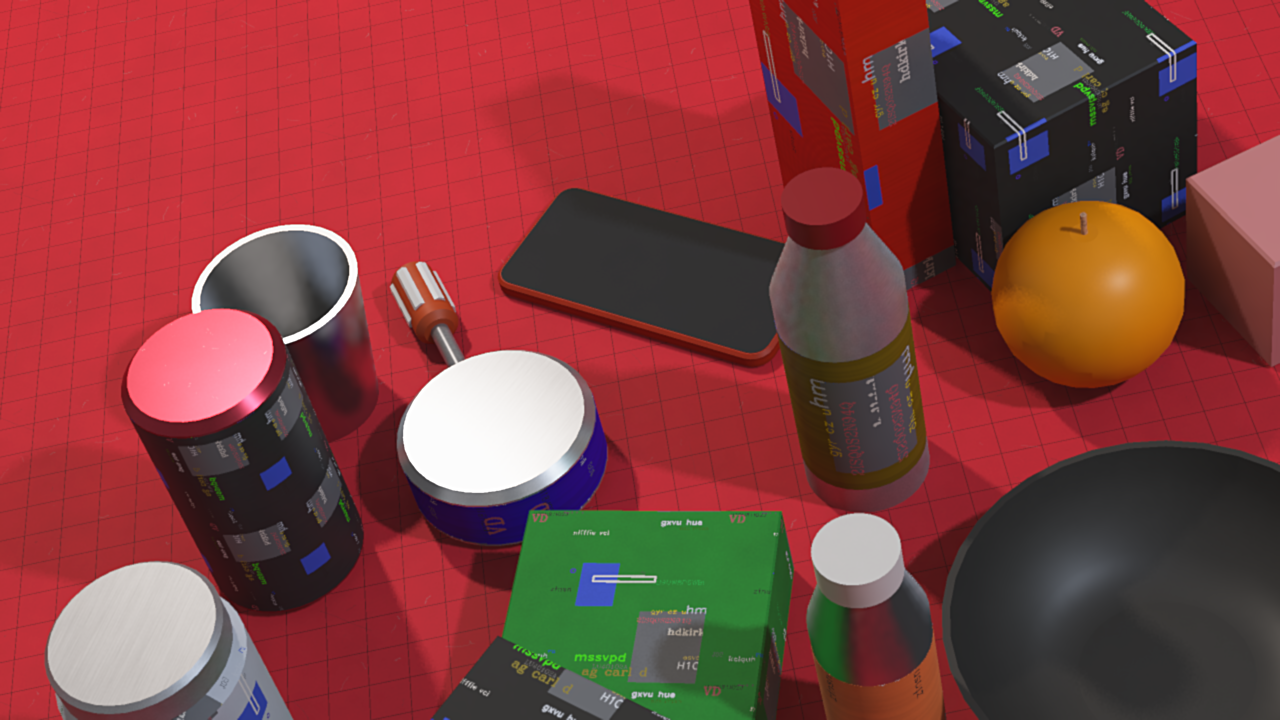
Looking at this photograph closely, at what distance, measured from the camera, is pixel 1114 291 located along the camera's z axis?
2.995ft

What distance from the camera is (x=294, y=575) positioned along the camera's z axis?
3.089 ft

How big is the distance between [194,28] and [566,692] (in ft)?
2.208

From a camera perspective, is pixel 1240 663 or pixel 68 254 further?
pixel 68 254

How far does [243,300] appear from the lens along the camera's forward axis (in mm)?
1016

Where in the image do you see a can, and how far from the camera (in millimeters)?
(244, 458), 888 millimeters

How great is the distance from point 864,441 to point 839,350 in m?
0.054

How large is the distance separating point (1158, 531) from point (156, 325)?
47.9 centimetres

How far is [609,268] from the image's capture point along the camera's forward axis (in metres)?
1.050

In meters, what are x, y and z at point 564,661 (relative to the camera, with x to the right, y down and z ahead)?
(-0.028, 0.113, 0.871)

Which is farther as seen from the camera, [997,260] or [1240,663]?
[997,260]

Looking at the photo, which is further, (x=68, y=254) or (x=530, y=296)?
(x=68, y=254)

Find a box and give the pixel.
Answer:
(1059, 113)

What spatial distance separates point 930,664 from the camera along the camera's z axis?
808 mm

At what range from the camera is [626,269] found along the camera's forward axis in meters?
1.048

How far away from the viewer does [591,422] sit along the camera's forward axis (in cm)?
95.8

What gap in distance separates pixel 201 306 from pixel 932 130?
0.317 metres

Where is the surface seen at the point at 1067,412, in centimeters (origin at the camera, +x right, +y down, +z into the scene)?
(17.7, 2.2, 95.7)

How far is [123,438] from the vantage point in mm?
1046
